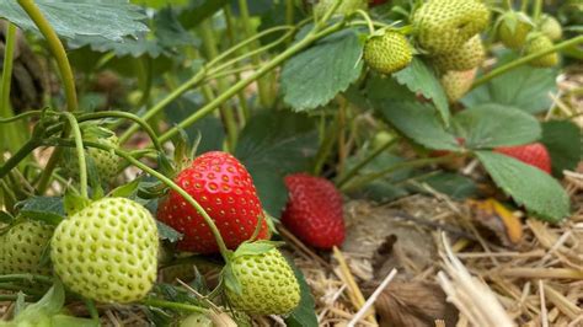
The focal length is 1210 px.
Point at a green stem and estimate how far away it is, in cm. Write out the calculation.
Location: (251, 79)
Edges: (160, 140), (342, 22)
Size in pixels = √((342 − 160)² + (140 − 22)²) = 217 px
Physical size ≈ 8.3 cm
Distance = focal length × physical size / size in pixels = 1210 × 8.3 / 217 = 46.3 cm
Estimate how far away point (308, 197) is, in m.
0.49
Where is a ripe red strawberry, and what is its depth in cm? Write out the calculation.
Location: (217, 202)
Edges: (178, 242), (247, 172)
Size in pixels = √((247 − 178)² + (242 − 172)²) = 98 px
Physical size ≈ 3.1 cm
Distance = focal length × physical size / size in pixels = 1210 × 3.1 / 98 = 38.3 cm
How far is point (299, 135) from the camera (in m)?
0.53
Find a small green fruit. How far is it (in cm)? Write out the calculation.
Location: (107, 251)
Edges: (51, 257), (158, 246)
Size in pixels = √((158 − 51)² + (257 − 246)²) = 108 px
Physical size ≈ 2.9 cm
Distance = focal length × physical size / size in pixels = 1210 × 2.9 / 108 = 32.5 cm
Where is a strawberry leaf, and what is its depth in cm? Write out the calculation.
Location: (276, 153)
Edges: (263, 208), (285, 112)
Size in pixels = √((285 − 263)² + (208 − 112)²) = 98 px
Physical size ≈ 4.2 cm
Distance = focal length × physical size / size in pixels = 1210 × 4.2 / 98 = 51.9 cm
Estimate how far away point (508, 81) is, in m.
0.60
